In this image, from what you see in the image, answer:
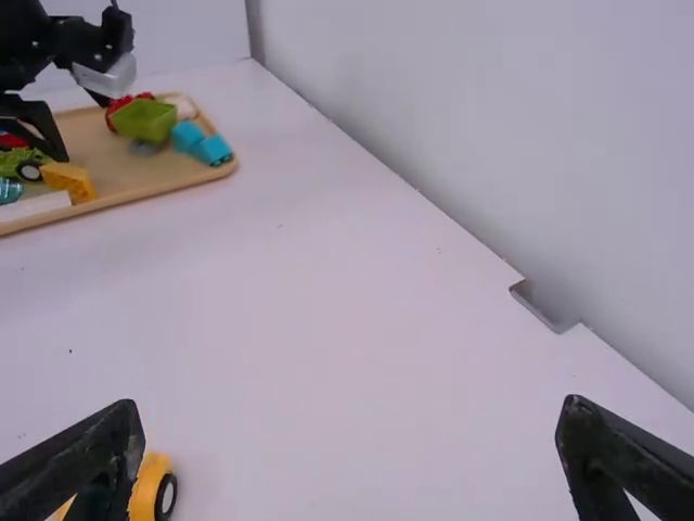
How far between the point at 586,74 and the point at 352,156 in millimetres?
315

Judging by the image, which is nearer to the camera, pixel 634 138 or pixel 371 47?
pixel 634 138

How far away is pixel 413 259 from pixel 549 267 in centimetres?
13.8

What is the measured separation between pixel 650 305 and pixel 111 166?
61.4cm

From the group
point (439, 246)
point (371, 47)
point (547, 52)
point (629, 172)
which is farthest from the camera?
point (371, 47)

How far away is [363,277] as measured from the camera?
0.42 m

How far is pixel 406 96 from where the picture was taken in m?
0.54

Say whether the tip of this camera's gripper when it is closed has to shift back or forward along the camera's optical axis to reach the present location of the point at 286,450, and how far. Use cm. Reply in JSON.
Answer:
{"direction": "forward", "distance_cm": 20.1}

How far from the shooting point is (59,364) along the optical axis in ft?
1.10

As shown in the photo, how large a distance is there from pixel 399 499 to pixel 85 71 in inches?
17.33

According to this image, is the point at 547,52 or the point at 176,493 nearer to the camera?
the point at 176,493

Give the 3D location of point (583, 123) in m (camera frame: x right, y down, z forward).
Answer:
(0.199, -0.120, 0.357)

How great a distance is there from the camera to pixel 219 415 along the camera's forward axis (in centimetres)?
31.3

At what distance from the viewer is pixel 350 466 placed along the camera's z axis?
0.29 meters

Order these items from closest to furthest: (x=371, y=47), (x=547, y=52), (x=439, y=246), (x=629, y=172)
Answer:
1. (x=629, y=172)
2. (x=547, y=52)
3. (x=439, y=246)
4. (x=371, y=47)

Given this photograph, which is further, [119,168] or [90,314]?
[119,168]

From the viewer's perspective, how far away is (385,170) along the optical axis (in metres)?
0.57

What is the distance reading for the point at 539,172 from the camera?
41.0 centimetres

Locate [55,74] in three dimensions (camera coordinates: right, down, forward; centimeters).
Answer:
(-48.2, -31.5, 69.3)

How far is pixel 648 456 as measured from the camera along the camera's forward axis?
0.07m

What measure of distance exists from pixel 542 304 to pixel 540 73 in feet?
0.70

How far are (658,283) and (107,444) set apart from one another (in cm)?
40.2

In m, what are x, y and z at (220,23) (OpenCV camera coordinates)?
(-0.241, -0.457, 0.795)

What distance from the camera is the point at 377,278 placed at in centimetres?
42.4

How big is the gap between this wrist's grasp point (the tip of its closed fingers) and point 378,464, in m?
0.22

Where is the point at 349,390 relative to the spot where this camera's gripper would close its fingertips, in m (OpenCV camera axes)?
(0.000, 0.063, 0.238)

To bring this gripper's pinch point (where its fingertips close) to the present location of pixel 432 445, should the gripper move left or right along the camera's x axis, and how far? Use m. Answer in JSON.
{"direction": "right", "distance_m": 0.059}
